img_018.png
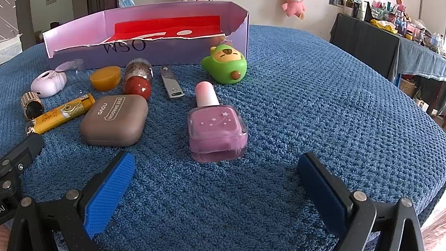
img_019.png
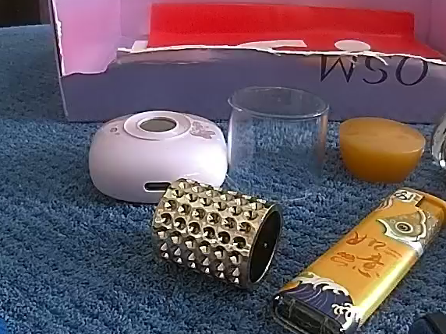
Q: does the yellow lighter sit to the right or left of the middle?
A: right
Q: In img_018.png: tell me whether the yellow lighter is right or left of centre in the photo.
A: left
